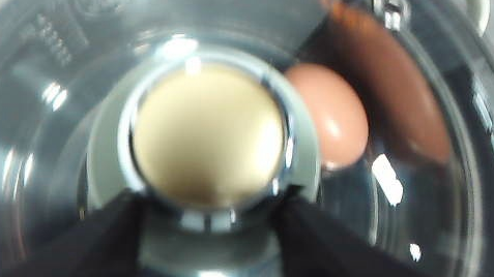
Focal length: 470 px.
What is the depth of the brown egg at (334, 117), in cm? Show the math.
Actual size ≈ 5.4 cm
Opposite edges: (313, 63), (353, 163)
Apparent size = √((353 - 313)² + (163 - 63)²) = 108 px
Distance from the camera = focal length × actual size / apparent size = 470 × 5.4 / 108 = 23.5 cm
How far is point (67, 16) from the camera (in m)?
0.213
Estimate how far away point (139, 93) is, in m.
0.114
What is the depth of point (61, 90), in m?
0.226
